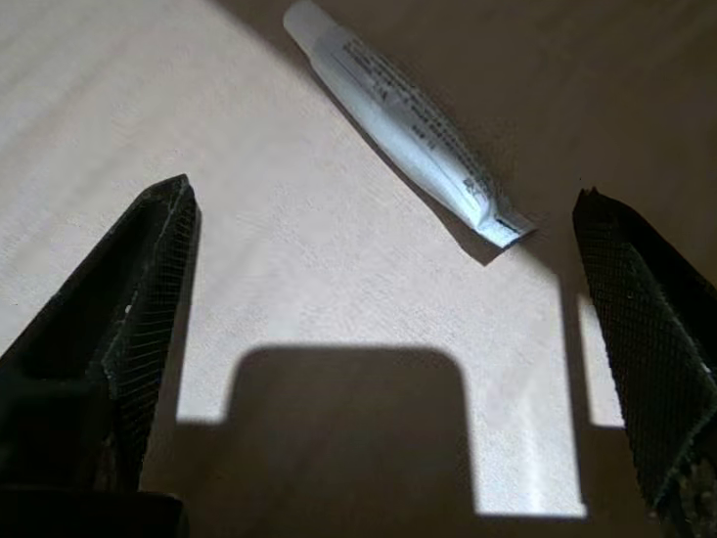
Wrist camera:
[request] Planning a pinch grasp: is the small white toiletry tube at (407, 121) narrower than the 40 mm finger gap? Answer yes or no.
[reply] yes
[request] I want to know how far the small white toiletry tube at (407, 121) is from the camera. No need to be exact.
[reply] It's about 14 cm away.
